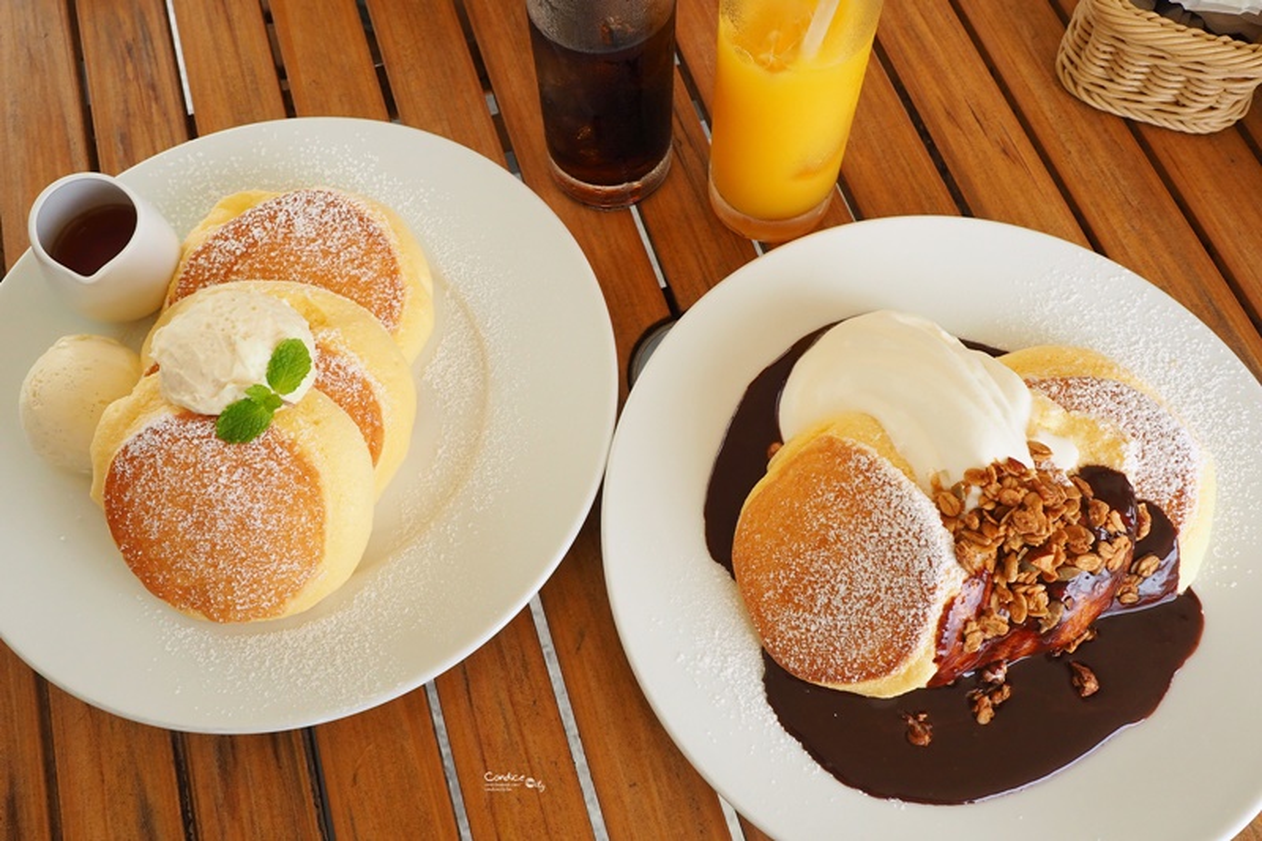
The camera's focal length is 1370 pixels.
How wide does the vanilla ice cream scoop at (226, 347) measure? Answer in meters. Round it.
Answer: 0.06 m
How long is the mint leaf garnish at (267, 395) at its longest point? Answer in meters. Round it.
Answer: 0.05 m
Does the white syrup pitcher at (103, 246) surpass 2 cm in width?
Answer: yes
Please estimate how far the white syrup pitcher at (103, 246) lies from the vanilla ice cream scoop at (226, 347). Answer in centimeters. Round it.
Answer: 11 cm
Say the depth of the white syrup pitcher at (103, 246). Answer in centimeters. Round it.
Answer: 58 cm
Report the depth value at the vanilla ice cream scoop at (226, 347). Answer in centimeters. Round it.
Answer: 51 cm
